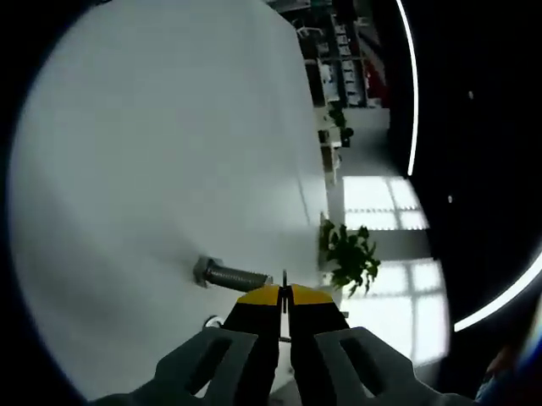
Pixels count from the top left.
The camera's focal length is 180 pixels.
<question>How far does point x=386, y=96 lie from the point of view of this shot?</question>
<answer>About 393.3 cm</answer>
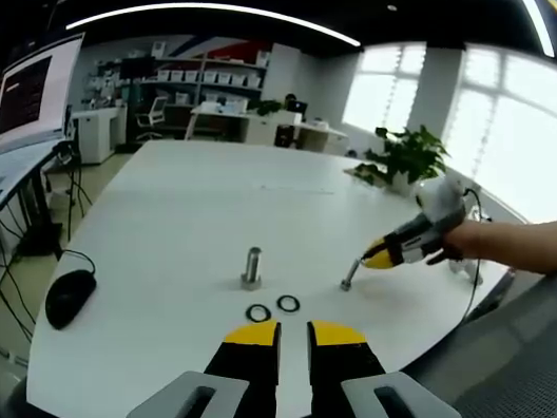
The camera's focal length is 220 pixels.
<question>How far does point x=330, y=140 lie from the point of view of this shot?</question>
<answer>About 341.2 cm</answer>
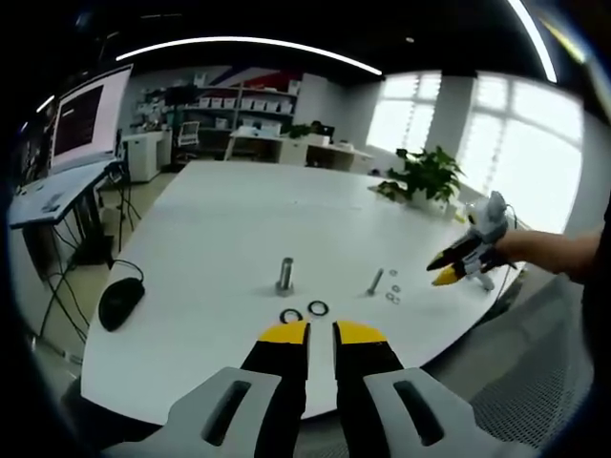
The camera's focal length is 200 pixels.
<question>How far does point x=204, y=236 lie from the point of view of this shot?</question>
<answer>About 41.4 cm</answer>
